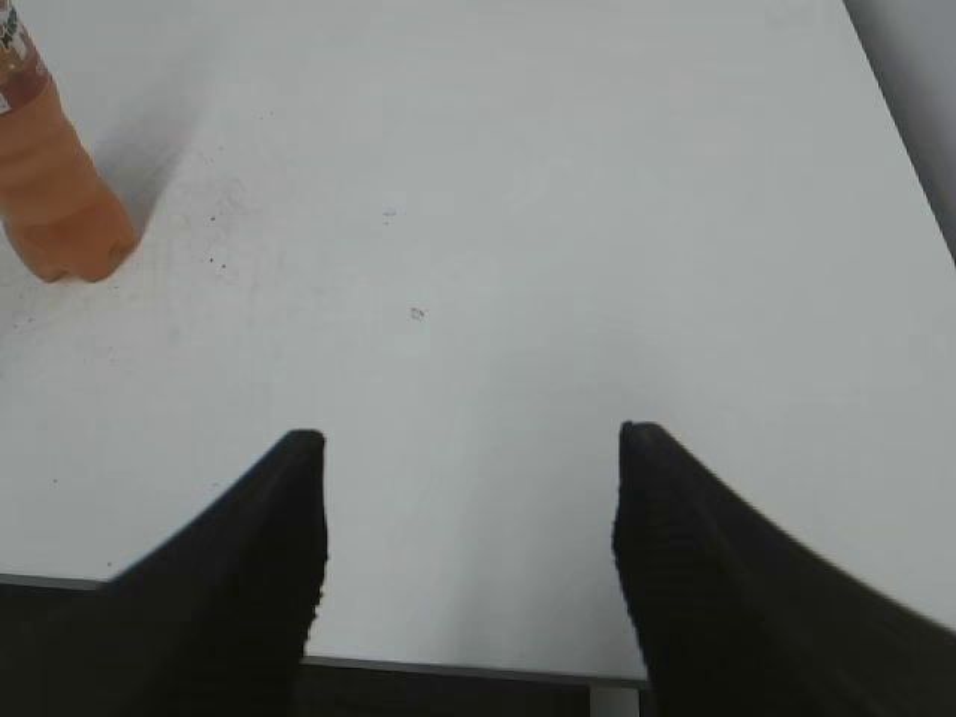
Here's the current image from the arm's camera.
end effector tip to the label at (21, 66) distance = 34cm
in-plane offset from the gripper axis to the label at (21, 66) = left 20cm, up 4cm
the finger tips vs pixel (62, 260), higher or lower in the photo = lower
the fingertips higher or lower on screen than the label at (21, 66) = lower
